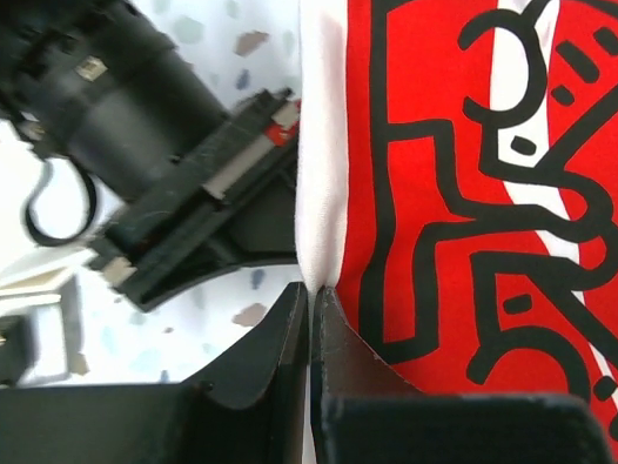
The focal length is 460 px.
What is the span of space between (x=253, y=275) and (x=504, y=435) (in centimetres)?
23.1

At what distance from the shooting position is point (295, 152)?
0.175 m

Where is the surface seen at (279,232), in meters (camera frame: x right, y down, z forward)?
(-0.012, 0.000, 0.191)

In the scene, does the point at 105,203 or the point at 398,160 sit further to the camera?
the point at 105,203

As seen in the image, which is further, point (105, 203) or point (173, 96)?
point (105, 203)

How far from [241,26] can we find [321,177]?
0.135 m

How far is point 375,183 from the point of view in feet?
0.646

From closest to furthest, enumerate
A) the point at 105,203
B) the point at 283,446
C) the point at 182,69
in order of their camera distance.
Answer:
the point at 283,446 → the point at 182,69 → the point at 105,203

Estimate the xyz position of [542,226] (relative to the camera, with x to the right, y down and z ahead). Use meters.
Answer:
(0.097, -0.002, 0.184)

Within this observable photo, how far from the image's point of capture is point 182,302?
0.271 m

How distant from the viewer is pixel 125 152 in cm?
16.1

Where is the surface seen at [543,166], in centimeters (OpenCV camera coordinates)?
(9.9, -2.8, 18.6)

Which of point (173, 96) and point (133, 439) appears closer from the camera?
point (133, 439)

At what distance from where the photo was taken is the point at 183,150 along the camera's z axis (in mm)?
164

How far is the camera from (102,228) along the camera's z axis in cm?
16.6

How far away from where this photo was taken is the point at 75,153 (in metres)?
0.168

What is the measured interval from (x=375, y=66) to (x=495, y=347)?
13.0 cm

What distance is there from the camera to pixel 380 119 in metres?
0.199

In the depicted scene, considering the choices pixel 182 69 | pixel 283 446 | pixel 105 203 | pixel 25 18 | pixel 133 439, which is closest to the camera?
pixel 133 439

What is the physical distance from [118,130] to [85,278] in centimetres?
16.5

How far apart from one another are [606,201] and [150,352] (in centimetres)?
25.2

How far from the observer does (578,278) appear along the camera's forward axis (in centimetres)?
17.9

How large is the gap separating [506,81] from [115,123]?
158mm
